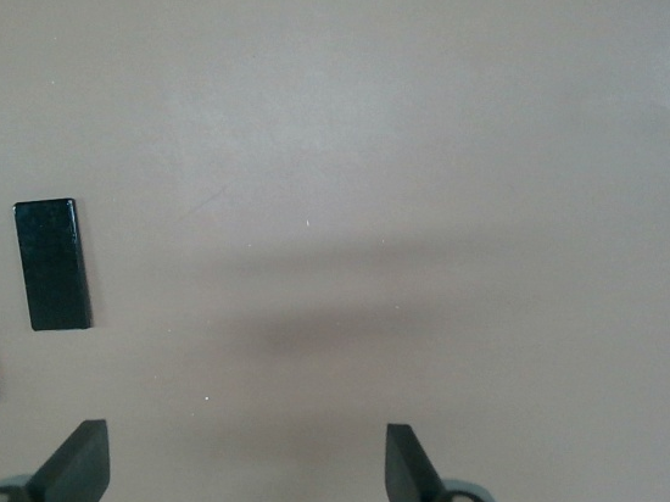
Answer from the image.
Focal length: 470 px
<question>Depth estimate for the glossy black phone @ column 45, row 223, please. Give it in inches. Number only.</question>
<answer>21.9</answer>
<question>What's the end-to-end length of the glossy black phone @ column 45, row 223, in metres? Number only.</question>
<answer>0.156</answer>
